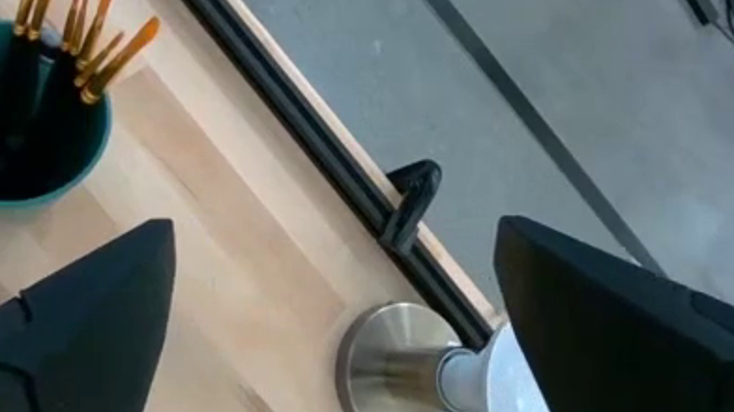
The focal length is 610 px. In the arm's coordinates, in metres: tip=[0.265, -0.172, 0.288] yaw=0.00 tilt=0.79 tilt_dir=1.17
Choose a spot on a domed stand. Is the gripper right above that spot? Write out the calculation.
Domed stand: pixel (435, 371)
Where the gripper would land: (134, 332)
Offset right in the picture: about 0.174 m
Offset up in the picture: about -0.023 m
Picture right, in the arm's axes = (cos(yaw), sin(yaw)) = (cos(0.00), sin(0.00)) = (1.000, 0.000)
Picture up, in the arm's axes = (-sin(yaw), cos(yaw)) = (0.000, 1.000)
Move = offset right * picture right + offset up * picture up = 0.174 * (1.000, 0.000) + (-0.023) * (0.000, 1.000) = (0.174, -0.023) m
Goal = tip + move = (0.265, -0.172) + (0.174, -0.023) = (0.439, -0.195) m
Length of the move = sqrt(0.174^2 + (-0.023)^2) = 0.176 m
Lined up (within 0.02 m)? 0.176 >= 0.02, so no
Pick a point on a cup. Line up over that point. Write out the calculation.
Cup: pixel (6, 141)
Where the gripper would land: (134, 332)
Offset right in the picture: about -0.082 m
Offset up in the picture: about 0.091 m
Picture right, in the arm's axes = (cos(yaw), sin(yaw)) = (cos(0.00), sin(0.00)) = (1.000, 0.000)
Picture up, in the arm's axes = (-sin(yaw), cos(yaw)) = (0.000, 1.000)
Move = offset right * picture right + offset up * picture up = -0.082 * (1.000, 0.000) + 0.091 * (0.000, 1.000) = (-0.082, 0.091) m
Goal = tip + move = (0.265, -0.172) + (-0.082, 0.091) = (0.183, -0.081) m
Length of the move = sqrt((-0.082)^2 + 0.091^2) = 0.122 m
Already lined up (within 0.02 m)? 0.122 >= 0.02, so no
